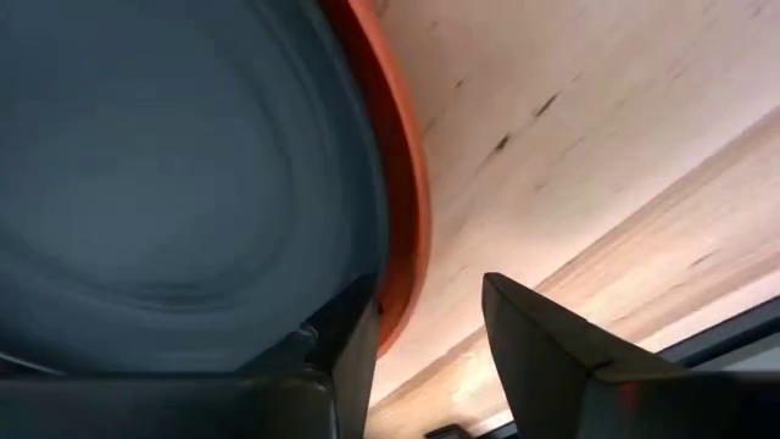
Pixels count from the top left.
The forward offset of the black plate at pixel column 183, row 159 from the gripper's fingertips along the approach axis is twenty-one millimetres.
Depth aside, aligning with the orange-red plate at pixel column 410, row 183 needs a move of six millimetres left and thirty millimetres up.
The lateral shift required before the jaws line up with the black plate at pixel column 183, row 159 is seventy-three millimetres left.
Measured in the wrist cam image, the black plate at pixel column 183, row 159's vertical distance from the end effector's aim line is thirty-three millimetres up.
